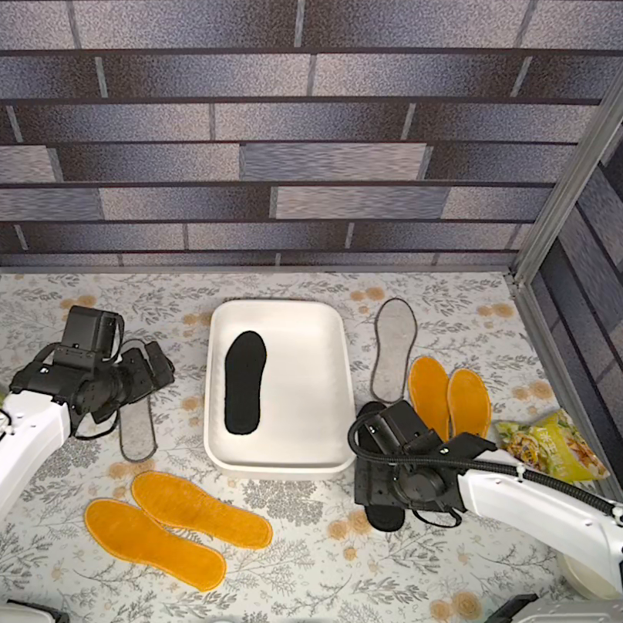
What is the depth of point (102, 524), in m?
0.88
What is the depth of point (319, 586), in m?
0.83
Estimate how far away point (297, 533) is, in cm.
87.9
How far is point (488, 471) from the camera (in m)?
0.60
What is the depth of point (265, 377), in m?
1.06
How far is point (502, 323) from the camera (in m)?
1.15
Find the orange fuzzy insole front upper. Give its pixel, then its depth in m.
(168, 500), 0.901 m
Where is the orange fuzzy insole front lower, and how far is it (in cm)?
(120, 530), 87.2 cm
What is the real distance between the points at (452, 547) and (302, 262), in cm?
65.8
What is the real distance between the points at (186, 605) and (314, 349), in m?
0.51
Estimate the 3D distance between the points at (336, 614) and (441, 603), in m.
0.15
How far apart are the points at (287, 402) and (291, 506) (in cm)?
18.6
